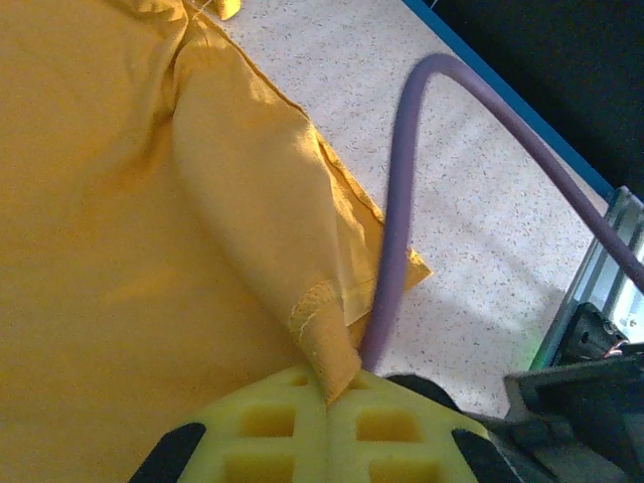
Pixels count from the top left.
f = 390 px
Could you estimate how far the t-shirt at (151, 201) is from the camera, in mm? The estimated depth of the t-shirt at (151, 201) from the camera is 231 millimeters.
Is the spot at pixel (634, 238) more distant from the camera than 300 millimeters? Yes
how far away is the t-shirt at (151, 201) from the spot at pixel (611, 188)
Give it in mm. The estimated distance from the t-shirt at (151, 201) to the spot at pixel (611, 188) is 588 millimeters.
